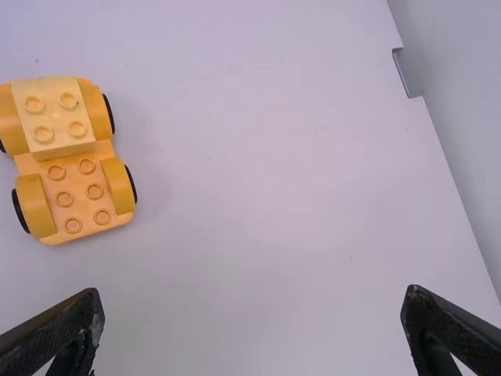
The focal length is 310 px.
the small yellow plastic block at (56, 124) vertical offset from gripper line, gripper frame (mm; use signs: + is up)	+34
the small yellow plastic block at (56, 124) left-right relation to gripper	left
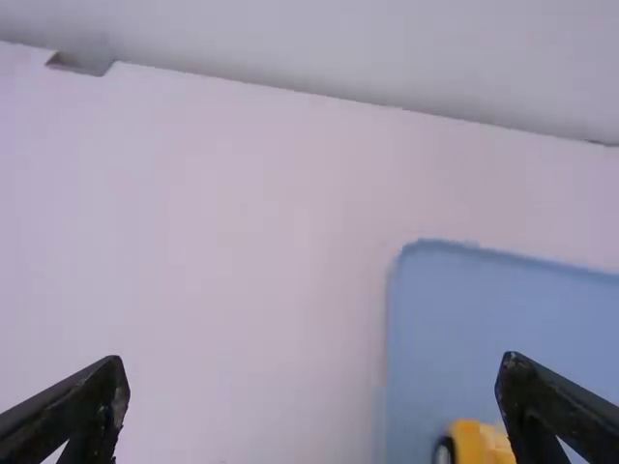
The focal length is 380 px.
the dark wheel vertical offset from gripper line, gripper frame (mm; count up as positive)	-128
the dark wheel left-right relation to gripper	right
